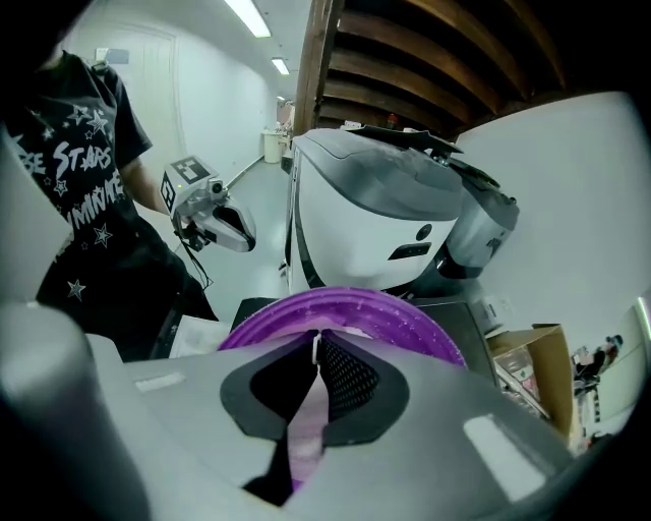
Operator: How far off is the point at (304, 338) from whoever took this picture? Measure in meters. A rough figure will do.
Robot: About 0.09 meters.
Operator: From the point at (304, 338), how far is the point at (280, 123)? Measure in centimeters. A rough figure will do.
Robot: About 490 centimeters.
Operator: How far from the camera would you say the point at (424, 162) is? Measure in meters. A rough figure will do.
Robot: About 0.26 meters.
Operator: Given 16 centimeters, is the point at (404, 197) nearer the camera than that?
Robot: No.
